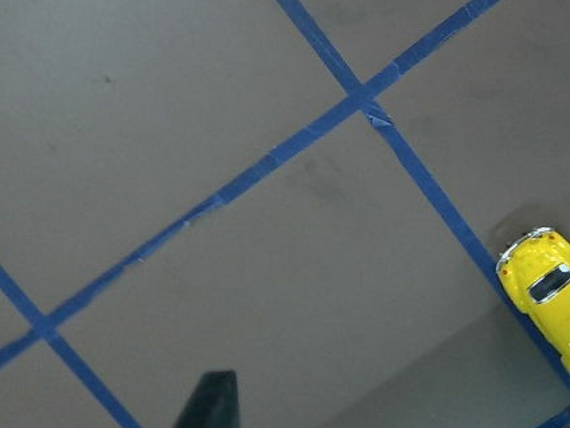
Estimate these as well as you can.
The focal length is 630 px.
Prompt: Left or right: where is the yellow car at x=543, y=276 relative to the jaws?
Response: right

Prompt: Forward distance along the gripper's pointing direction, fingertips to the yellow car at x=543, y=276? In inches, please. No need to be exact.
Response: about 7 in

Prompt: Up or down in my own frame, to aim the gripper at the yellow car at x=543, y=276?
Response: down

